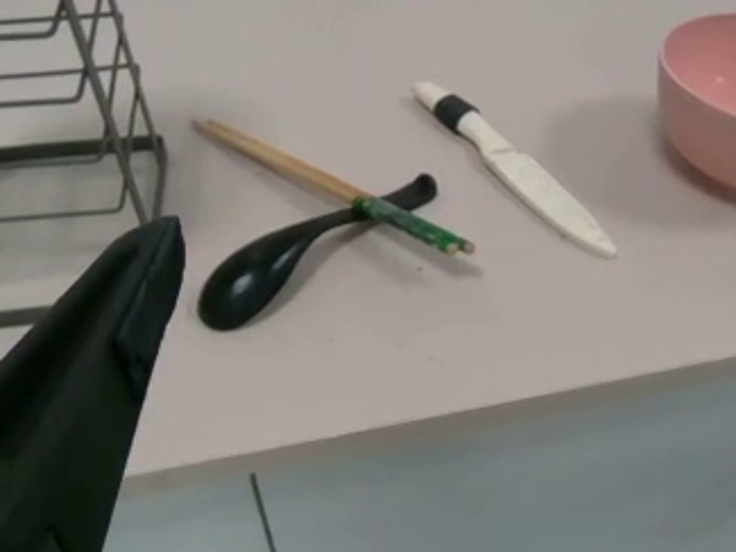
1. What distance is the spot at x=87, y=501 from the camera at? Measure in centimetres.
It's roughly 9.2 centimetres from the lens.
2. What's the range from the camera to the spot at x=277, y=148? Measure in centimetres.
Around 50.2 centimetres.
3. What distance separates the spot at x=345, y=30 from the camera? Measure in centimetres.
I'd say 62.6 centimetres.
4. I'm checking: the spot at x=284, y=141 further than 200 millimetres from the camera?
Yep
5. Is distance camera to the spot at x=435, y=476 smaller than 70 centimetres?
Yep
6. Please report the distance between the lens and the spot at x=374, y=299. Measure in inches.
15.5 inches.
